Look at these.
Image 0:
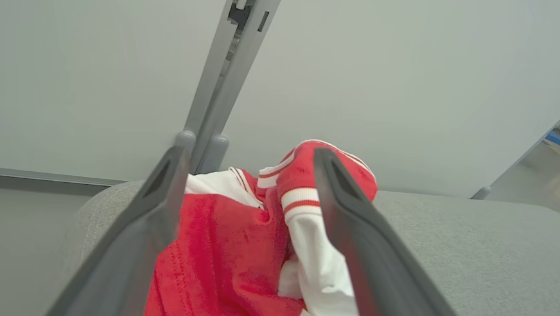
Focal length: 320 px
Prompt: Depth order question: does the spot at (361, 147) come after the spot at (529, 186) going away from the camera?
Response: Nope

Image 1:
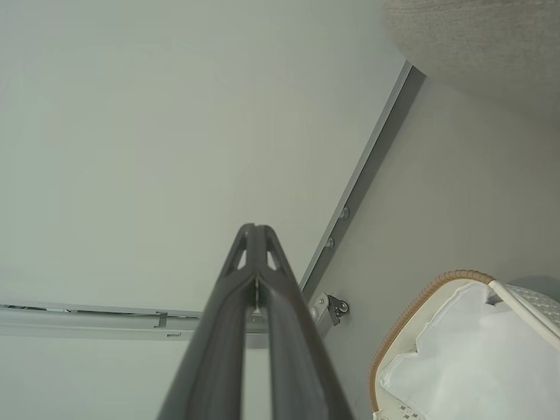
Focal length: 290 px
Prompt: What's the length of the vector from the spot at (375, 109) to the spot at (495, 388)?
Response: 54.5 centimetres

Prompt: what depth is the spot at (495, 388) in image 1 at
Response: 40.1 centimetres

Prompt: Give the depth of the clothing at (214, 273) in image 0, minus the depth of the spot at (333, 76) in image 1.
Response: -40.0 centimetres

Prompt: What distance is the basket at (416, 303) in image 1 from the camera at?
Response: 43.1 centimetres

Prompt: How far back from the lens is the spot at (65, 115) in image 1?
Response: 51.0 centimetres

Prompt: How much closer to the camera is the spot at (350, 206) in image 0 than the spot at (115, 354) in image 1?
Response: 57.5 centimetres

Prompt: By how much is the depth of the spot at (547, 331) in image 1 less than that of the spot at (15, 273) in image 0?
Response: 22.2 centimetres

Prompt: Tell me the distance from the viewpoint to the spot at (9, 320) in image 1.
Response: 63.1 centimetres

